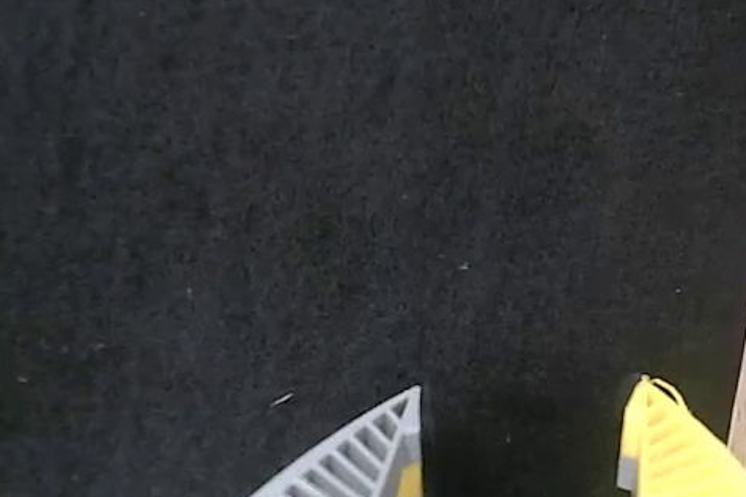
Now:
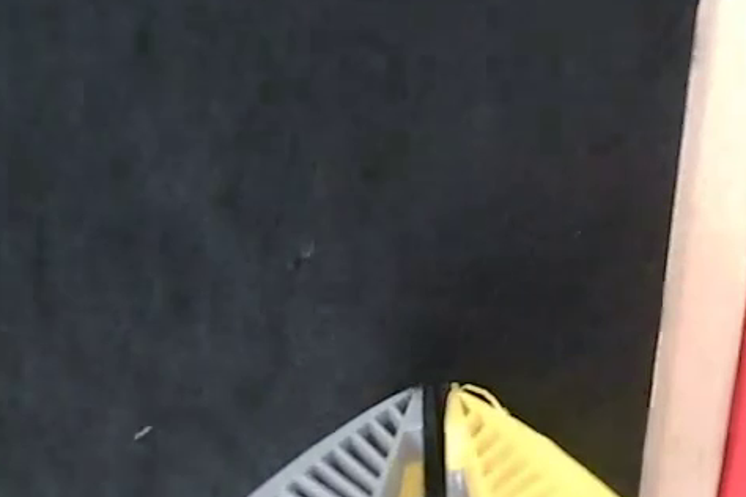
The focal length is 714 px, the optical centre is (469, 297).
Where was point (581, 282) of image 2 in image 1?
[680, 321]
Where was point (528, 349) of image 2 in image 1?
[631, 370]
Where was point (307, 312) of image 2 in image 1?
[461, 305]
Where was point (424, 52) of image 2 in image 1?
[590, 130]
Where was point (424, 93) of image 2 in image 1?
[585, 157]
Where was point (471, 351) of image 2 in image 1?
[585, 363]
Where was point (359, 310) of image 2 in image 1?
[502, 312]
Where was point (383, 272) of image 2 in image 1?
[527, 284]
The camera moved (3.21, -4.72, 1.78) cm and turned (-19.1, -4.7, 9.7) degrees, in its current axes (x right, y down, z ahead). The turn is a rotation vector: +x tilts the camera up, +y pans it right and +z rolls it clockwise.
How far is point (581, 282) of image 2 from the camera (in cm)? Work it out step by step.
In image 1: (680, 321)
Lens distortion: small
With the camera's turn undone = (680, 321) rotated by (19.1, 4.7, -9.7) degrees = (739, 29)
Disparity in y = 29 - 282 = -253 px
Pixels from centre = 29 - 297 = -268 px
Depth = (focal length · move down - pixels from centre · move ahead) / disparity = (714 · (-4.72) - (-268) · 1.78) / (-253) = (-3370.08 - (-477.04)) / (-253) = -2893.04 / (-253) = 11.4 cm
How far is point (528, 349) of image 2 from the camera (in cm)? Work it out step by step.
In image 1: (631, 370)
Lens distortion: small
With the camera's turn undone = (631, 370) rotated by (19.1, 4.7, -9.7) degrees = (690, 93)
Disparity in y = 93 - 349 = -256 px
Pixels from centre = 93 - 297 = -204 px
Depth = (focal length · move down - pixels from centre · move ahead) / disparity = (714 · (-4.72) - (-204) · 1.78) / (-256) = (-3370.08 - (-363.12)) / (-256) = -3006.96 / (-256) = 11.7 cm
